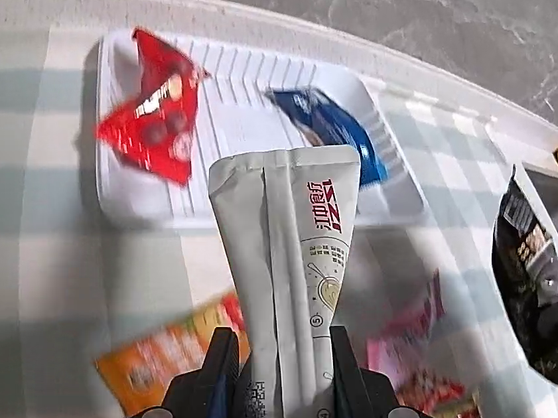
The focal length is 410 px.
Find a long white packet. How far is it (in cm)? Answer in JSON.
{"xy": [292, 289], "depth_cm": 10.6}
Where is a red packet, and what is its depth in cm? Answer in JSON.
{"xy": [152, 123], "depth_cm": 25.2}
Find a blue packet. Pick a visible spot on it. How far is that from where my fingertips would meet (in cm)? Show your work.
Where the fingertips would meet: pixel (278, 343), depth ≈ 13.1 cm
Blue packet: pixel (332, 127), depth ≈ 35.3 cm
Ahead = object depth − fingertip depth = 35.3 − 13.1 = 22.2 cm
Right of the fingertips ≈ 4.7 cm
Down from the fingertips ≈ -13.2 cm
Total distance = √(ahead² + right² + down²) = √(22.2² + 4.7² + (-13.2)²) = 26.3 cm
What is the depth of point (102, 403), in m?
0.19
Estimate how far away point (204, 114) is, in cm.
33.4
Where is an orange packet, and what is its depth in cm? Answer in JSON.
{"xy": [159, 355], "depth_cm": 21.4}
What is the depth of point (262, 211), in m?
0.12
